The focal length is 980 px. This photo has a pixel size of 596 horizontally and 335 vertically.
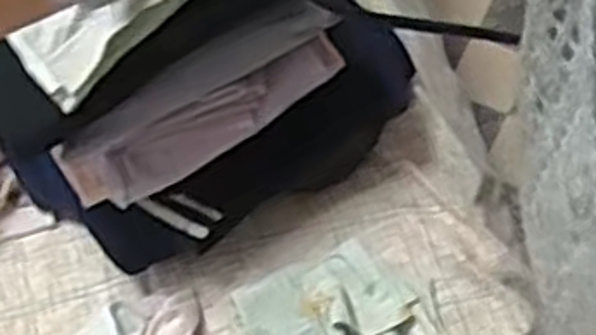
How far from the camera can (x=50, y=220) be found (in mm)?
971

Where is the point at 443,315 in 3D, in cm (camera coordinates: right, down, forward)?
(13.1, 13.4, 88.0)

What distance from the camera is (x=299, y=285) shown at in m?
0.874

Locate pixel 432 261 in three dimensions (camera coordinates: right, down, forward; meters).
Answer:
(0.124, 0.087, 0.902)

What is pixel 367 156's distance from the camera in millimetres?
949

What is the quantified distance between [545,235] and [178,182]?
24.55 inches

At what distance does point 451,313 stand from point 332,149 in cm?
18.4

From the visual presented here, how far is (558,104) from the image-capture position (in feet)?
0.716

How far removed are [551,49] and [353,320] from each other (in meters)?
0.660

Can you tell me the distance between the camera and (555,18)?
0.689 ft

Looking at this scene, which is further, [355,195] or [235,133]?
[355,195]

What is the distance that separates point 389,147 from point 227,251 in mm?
185

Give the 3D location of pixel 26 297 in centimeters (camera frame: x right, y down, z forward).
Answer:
(-24.6, 12.0, 93.9)

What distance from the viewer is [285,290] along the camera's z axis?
867mm

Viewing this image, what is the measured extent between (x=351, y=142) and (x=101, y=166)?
0.762ft

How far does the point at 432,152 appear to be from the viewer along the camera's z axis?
37.92 inches

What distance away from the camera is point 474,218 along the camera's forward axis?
0.937 metres

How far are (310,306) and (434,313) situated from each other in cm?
11.3

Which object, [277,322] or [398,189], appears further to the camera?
[398,189]

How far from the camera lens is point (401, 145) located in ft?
3.148
